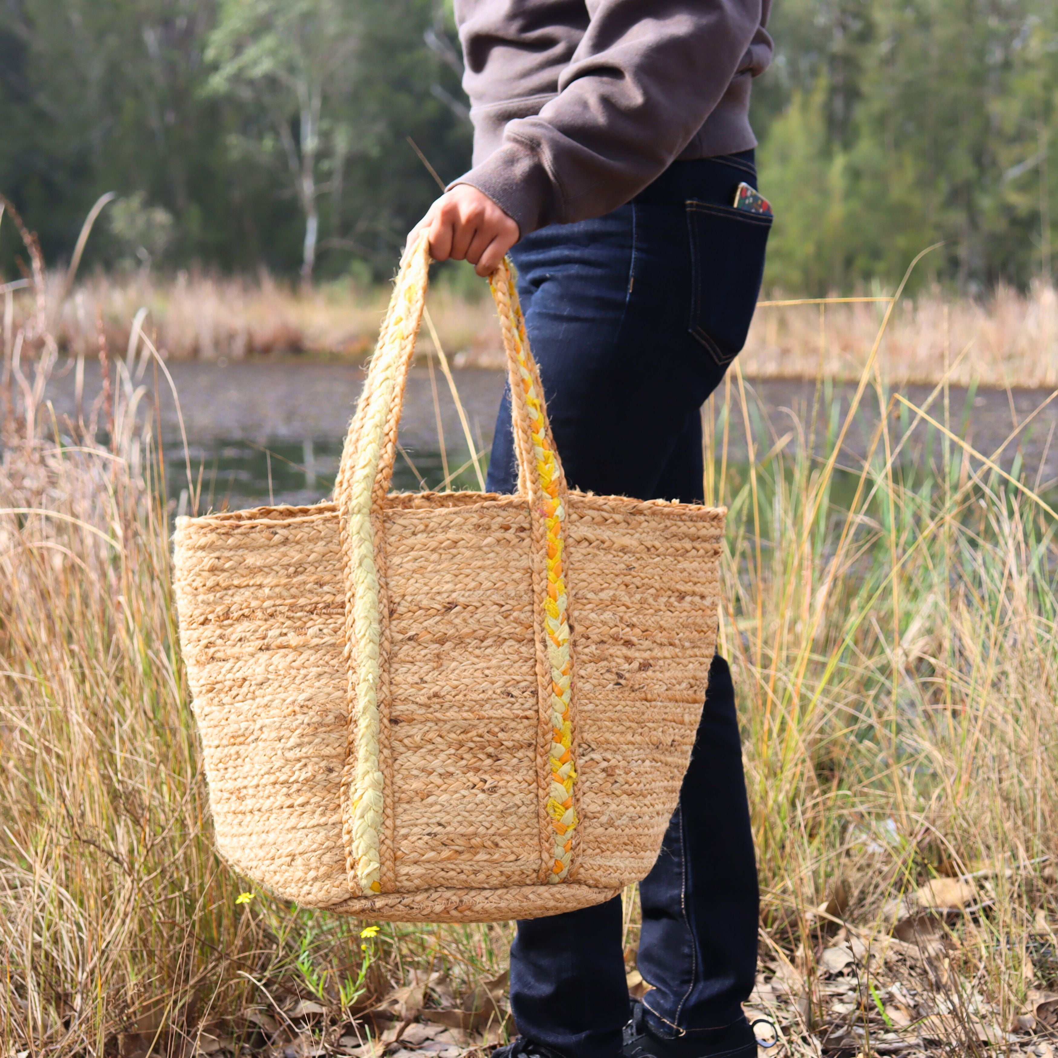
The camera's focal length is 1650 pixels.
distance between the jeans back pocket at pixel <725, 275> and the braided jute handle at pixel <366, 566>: 0.5m.
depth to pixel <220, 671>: 1.4m.
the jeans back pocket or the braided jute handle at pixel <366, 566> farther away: The jeans back pocket.
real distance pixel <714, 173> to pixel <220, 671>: 0.7m.
